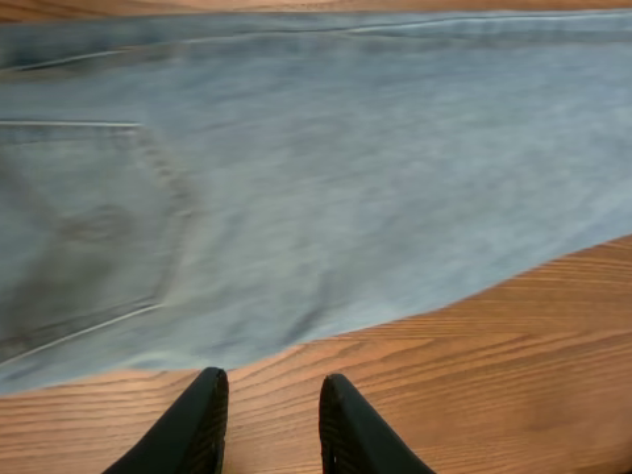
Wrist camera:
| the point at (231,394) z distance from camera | 32.5 centimeters |
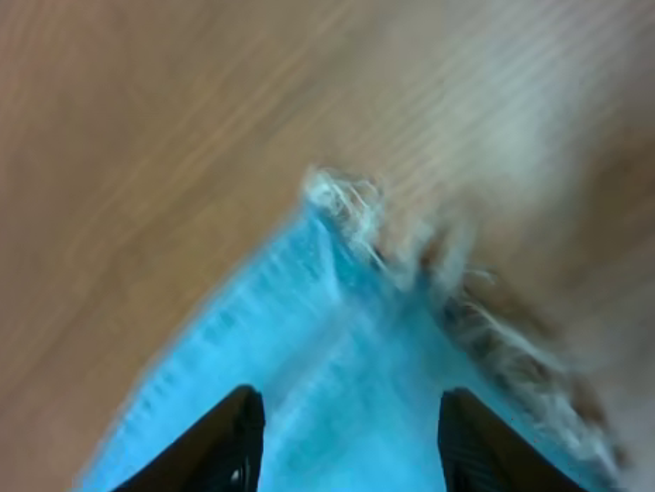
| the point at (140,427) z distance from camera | 27.1 centimeters |
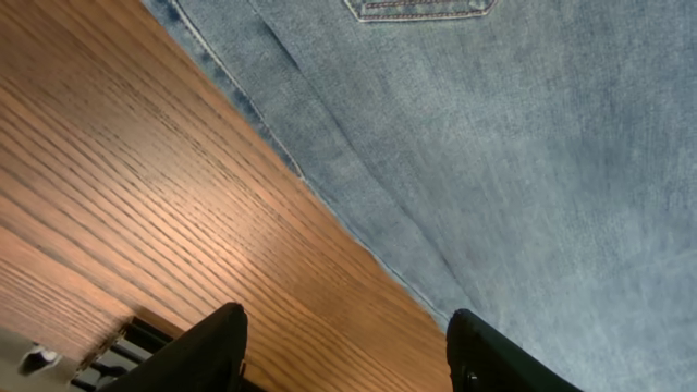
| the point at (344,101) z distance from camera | 19.9 centimeters |
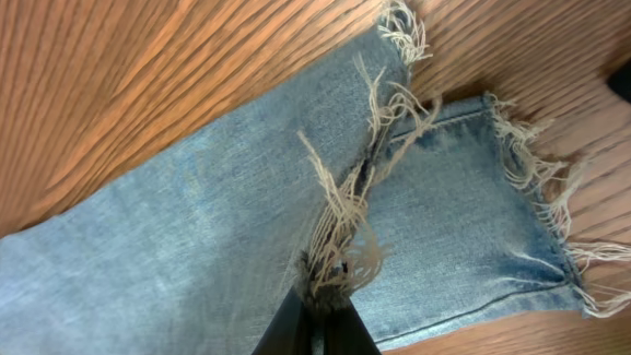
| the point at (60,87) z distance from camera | 24.2 centimeters |
